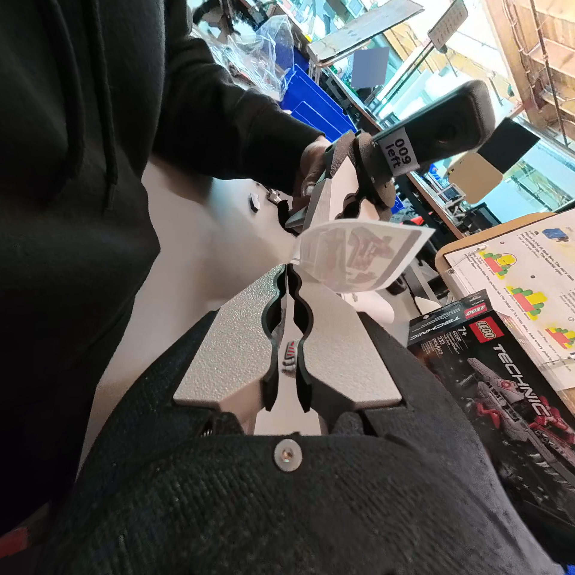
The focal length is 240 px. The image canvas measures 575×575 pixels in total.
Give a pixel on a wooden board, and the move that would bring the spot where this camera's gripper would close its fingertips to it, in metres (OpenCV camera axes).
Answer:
(450, 247), offset (0.356, -0.072, 0.375)

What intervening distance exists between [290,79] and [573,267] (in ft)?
2.80

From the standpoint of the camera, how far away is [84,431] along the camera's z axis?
14.1cm

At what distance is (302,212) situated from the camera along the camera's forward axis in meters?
0.20

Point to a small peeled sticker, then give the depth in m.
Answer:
(289, 354), 0.254 m

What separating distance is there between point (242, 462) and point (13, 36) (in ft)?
0.47

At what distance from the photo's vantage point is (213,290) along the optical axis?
246 millimetres

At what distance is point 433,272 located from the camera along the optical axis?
1673 mm

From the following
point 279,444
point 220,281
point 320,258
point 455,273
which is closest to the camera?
point 279,444

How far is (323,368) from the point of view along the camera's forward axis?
73mm

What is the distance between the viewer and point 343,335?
0.277 feet

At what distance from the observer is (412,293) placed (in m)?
0.60

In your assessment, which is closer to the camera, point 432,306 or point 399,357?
point 399,357

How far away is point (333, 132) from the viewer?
24.42 inches

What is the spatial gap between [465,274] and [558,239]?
162 mm

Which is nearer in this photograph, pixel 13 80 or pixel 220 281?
pixel 13 80

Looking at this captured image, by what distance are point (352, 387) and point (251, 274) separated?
237 millimetres

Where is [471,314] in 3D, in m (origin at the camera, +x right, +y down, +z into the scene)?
(0.281, 0.041, 0.368)

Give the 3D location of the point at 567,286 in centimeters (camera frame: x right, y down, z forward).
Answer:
(47.8, -0.2, 41.2)
